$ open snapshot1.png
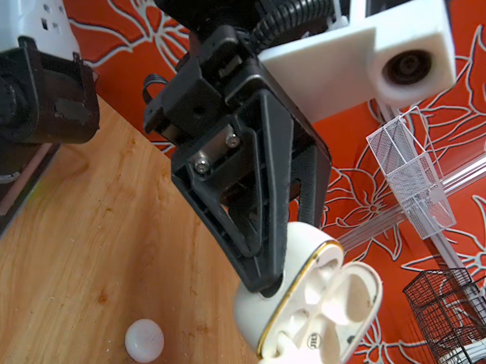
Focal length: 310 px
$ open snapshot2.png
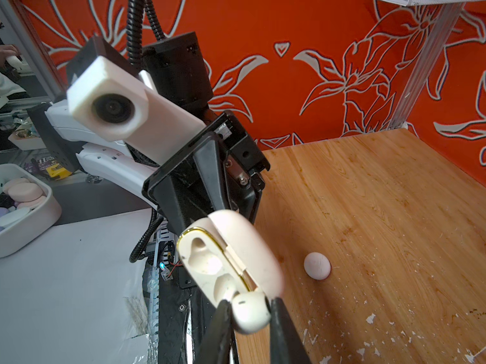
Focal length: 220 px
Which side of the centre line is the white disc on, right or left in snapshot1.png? left
